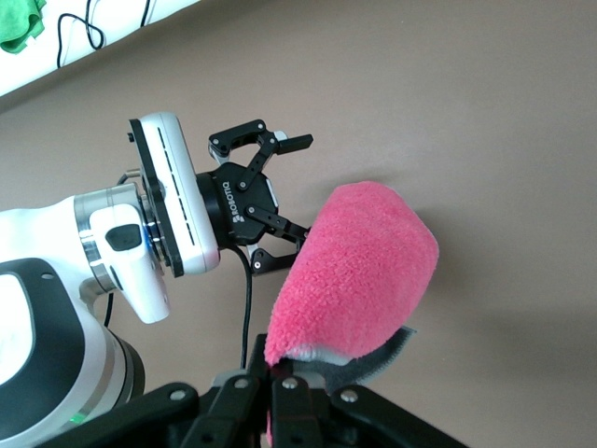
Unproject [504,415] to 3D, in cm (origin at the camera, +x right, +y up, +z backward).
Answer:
(26.8, -25.1, -47.1)

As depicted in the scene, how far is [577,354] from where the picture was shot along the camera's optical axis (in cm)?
43.7

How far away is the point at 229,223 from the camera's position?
324 millimetres

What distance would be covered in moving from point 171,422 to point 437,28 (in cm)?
55.4

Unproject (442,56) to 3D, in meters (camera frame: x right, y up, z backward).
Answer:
(0.193, 0.231, -0.489)

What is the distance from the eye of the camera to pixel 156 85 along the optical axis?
2.263 ft

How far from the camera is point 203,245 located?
0.977ft

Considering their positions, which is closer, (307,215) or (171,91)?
(307,215)

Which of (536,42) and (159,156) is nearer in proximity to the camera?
(159,156)

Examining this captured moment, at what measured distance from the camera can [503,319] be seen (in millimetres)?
469

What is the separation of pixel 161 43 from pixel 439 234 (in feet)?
2.001

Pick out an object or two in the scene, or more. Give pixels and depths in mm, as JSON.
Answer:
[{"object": "towel", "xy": [359, 272], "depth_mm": 166}]

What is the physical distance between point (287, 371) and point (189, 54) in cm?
67.2

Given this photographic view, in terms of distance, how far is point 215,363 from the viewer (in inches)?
25.70

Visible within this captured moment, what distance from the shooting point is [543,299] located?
1.479ft

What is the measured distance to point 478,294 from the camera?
48.0 centimetres

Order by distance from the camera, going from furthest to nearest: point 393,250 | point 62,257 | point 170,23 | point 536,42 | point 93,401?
point 170,23, point 536,42, point 62,257, point 93,401, point 393,250

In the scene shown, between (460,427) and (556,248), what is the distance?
0.895 ft
